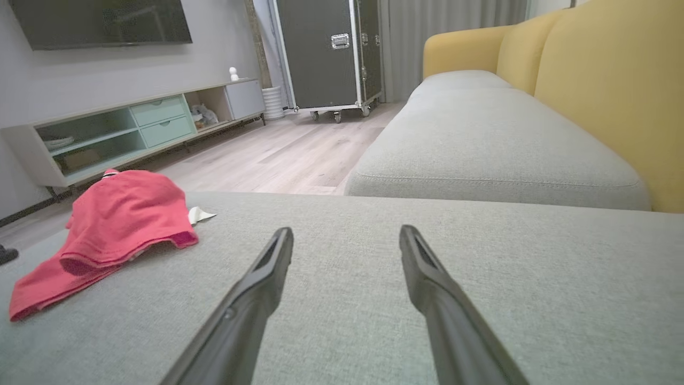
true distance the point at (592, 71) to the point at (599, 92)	9 centimetres
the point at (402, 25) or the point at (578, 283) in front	the point at (578, 283)
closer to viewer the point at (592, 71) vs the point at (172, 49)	the point at (592, 71)
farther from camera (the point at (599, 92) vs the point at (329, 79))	the point at (329, 79)
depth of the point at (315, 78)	246 centimetres
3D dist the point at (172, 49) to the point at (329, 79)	136 centimetres
